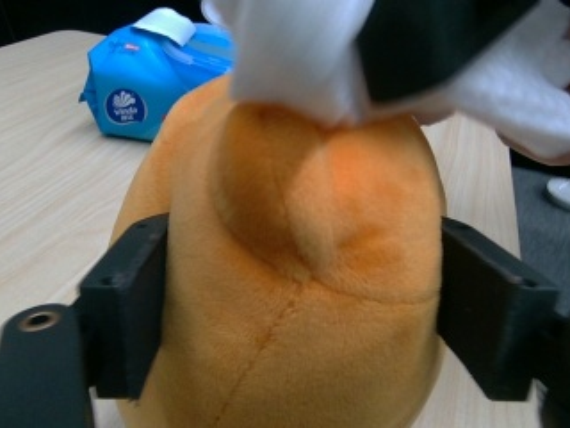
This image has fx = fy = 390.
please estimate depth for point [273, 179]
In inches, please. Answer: about 2.8 inches
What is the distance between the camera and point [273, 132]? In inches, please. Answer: about 2.8 inches
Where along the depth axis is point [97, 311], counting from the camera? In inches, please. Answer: about 2.6 inches
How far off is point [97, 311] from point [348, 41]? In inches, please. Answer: about 2.4 inches
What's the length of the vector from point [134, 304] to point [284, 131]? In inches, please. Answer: about 1.6 inches
